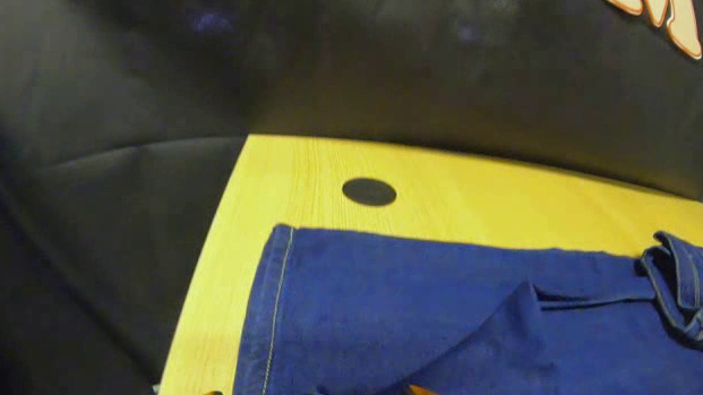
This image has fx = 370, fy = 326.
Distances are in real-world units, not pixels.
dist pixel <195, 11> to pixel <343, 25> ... 0.165 meters
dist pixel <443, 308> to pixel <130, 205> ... 0.454 meters
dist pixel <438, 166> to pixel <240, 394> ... 0.376 meters
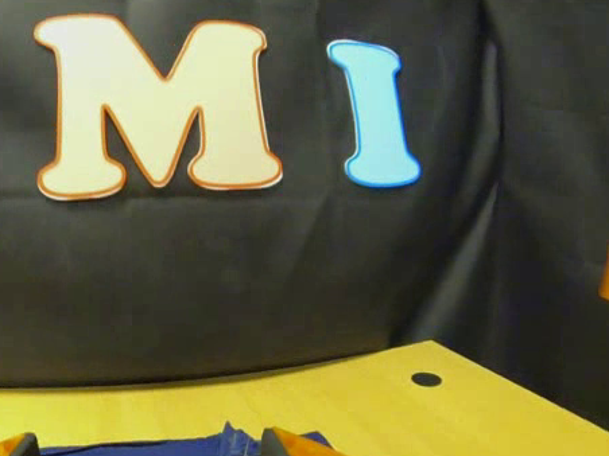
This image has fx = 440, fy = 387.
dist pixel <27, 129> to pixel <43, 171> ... 0.066 meters
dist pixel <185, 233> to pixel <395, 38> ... 0.561 meters
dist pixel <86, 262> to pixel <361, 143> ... 0.474 meters
